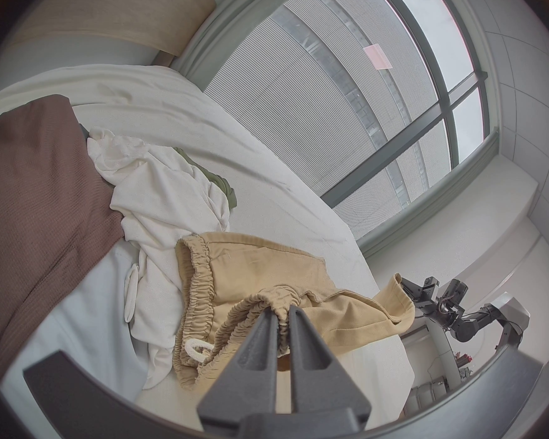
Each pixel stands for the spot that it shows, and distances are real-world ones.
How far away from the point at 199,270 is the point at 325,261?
0.483 metres

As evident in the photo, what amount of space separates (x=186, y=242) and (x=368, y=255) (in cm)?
214.3

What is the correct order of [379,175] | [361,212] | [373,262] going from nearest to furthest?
[379,175]
[361,212]
[373,262]

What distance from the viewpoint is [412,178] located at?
4.359 ft

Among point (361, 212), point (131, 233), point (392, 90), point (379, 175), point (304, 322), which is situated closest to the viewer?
point (304, 322)

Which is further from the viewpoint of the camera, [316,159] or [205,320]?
[316,159]

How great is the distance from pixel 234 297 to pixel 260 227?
0.226 meters

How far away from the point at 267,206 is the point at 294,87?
964 millimetres

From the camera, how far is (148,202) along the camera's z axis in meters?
0.154

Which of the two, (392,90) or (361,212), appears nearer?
(392,90)

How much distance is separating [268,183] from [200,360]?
0.545 meters

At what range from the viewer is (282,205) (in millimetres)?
562

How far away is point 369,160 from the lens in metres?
1.292

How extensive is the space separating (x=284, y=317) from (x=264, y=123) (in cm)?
121.1

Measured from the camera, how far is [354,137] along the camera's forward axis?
1175 millimetres

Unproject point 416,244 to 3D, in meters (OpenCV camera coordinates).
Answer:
(1.679, 0.286, 1.515)

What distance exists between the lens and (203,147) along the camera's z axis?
394 mm

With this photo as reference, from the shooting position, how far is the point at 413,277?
4.600ft

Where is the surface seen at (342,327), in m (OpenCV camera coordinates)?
(0.048, 0.076, 0.096)

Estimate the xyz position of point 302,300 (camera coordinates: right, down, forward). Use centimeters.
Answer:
(1.7, 5.2, 9.6)

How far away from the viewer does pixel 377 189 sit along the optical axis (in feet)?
4.564

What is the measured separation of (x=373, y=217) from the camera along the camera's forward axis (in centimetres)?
160.6

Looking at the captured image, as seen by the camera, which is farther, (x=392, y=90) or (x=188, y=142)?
(x=392, y=90)
